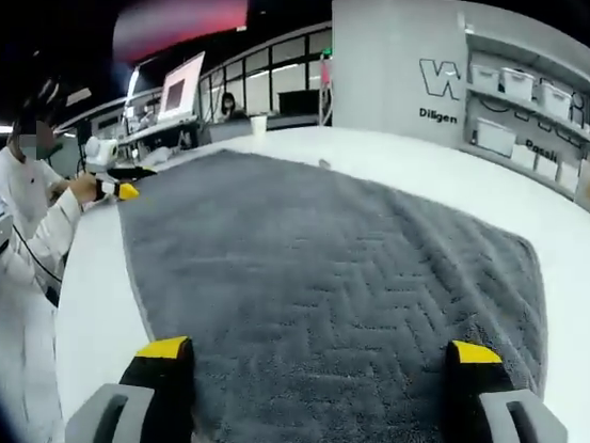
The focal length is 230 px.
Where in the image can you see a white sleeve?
(33, 227)

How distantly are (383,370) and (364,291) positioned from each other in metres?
0.058

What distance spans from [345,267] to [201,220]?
17.1 centimetres

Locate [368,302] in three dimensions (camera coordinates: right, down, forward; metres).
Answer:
(0.046, 0.051, 0.131)

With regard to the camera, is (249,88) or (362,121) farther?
(249,88)

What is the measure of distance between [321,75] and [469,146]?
1.921m

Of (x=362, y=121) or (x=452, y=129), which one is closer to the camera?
(x=452, y=129)

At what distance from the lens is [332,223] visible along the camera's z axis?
8.70 inches

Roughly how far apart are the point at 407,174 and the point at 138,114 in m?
7.094

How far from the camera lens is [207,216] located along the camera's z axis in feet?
0.831

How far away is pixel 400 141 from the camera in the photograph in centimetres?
78.3

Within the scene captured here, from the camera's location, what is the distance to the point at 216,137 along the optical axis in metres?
2.772

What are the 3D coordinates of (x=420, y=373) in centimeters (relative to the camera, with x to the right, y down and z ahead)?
(6.4, 7.7, 8.3)

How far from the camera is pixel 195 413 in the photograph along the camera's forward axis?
0.069 metres

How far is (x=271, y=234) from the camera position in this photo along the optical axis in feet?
0.688

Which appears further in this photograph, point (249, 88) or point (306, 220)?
point (249, 88)

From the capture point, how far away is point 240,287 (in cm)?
15.0

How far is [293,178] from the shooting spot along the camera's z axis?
352 mm
